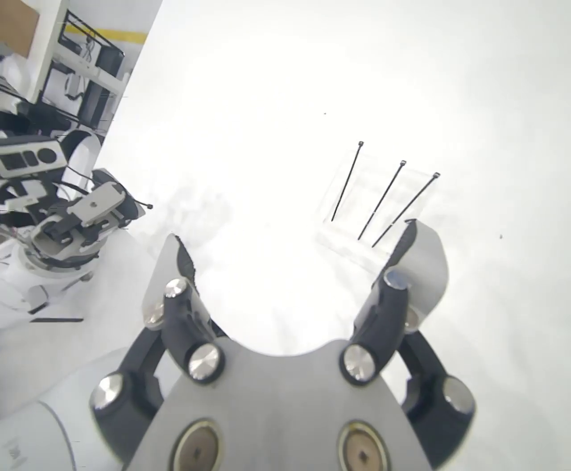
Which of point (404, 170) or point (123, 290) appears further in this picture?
point (123, 290)

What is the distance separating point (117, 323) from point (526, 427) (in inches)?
83.84

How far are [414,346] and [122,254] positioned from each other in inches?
77.30

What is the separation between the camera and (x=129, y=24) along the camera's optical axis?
1.846 m

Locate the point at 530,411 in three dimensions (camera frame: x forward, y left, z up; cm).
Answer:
(17.1, -20.3, -16.8)

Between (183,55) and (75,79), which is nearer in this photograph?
(183,55)

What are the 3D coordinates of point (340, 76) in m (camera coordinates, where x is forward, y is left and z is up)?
(0.283, -0.058, 0.205)

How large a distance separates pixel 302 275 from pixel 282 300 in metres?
0.048

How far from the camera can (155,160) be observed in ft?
1.413

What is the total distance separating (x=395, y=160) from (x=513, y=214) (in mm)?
126

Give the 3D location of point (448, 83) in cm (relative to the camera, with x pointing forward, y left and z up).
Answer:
(22.9, -17.2, 15.8)

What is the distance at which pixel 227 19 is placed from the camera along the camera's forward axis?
383mm

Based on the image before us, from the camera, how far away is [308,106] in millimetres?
300

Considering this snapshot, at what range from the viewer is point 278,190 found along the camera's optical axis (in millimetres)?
310

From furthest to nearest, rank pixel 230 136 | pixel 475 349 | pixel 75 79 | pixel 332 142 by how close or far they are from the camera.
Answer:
1. pixel 75 79
2. pixel 230 136
3. pixel 332 142
4. pixel 475 349

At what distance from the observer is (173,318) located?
72 millimetres

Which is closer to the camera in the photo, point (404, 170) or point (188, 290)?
point (188, 290)

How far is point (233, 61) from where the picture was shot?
1.203 feet

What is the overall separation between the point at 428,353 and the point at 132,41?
2889 mm

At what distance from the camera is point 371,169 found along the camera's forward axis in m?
0.256

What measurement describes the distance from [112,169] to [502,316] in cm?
75.2

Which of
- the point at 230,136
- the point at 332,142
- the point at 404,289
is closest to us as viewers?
the point at 404,289

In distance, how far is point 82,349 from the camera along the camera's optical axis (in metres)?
1.666
